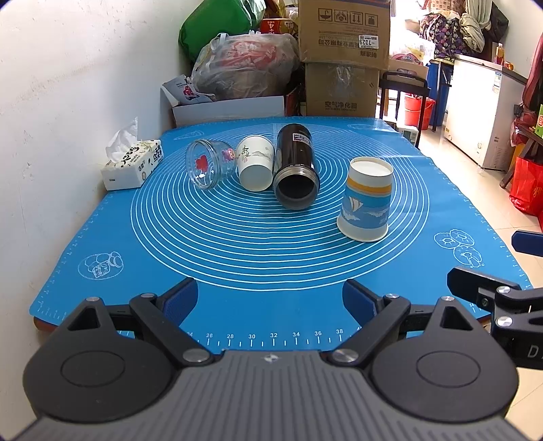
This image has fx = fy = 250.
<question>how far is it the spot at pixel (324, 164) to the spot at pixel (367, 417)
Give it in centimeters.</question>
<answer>44.9 cm</answer>
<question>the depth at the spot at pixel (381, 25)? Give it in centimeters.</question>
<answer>48.9 cm</answer>
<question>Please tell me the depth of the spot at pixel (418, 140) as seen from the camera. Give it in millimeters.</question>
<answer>799 mm</answer>
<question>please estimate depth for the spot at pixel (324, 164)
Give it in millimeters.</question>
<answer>455 mm</answer>
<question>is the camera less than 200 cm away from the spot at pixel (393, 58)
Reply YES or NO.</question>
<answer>YES</answer>
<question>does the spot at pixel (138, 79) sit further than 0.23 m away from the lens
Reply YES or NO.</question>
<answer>YES</answer>
